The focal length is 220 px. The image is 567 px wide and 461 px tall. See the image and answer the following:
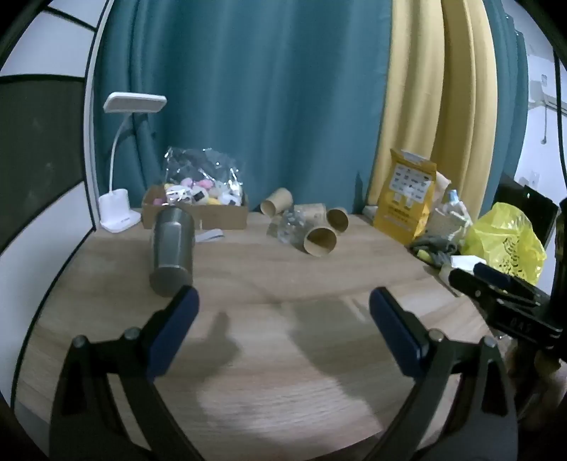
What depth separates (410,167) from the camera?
0.528m

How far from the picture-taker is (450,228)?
512 mm

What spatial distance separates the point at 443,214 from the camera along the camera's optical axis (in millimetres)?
534

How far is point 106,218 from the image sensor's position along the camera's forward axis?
1.344ft

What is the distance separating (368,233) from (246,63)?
1.934 ft

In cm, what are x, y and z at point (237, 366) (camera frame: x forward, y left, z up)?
(23.0, 5.6, -17.1)

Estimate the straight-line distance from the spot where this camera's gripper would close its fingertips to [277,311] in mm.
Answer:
217

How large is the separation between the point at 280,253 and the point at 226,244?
0.395 feet

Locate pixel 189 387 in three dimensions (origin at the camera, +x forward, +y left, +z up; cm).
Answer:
(18.7, 10.9, -18.4)

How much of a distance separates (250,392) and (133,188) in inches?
21.61

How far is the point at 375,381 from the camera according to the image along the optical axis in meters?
0.222

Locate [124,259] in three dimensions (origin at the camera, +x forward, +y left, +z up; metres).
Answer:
(0.347, 0.317, -0.060)

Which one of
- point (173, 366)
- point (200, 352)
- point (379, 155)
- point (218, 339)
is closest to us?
point (173, 366)

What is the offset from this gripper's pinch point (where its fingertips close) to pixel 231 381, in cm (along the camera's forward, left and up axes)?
(7.7, 6.1, -14.6)

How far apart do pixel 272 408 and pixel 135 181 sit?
580 mm

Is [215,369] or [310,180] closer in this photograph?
[215,369]

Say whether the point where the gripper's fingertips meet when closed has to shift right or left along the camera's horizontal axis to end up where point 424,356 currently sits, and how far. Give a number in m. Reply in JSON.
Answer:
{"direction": "right", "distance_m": 0.052}

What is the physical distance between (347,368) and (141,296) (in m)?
0.329

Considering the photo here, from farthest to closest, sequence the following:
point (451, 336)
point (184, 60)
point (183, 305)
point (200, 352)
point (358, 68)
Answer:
point (358, 68) > point (184, 60) > point (451, 336) > point (200, 352) > point (183, 305)

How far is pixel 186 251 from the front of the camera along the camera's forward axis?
32.3cm

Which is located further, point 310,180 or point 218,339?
point 310,180

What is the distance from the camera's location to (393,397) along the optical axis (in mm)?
196

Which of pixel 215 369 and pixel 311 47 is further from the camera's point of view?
pixel 311 47

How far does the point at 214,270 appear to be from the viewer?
0.385m

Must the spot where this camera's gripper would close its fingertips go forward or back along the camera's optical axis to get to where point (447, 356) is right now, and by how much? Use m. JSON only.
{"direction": "back", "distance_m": 0.081}

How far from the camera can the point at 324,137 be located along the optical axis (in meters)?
0.574

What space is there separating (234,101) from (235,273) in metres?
0.415
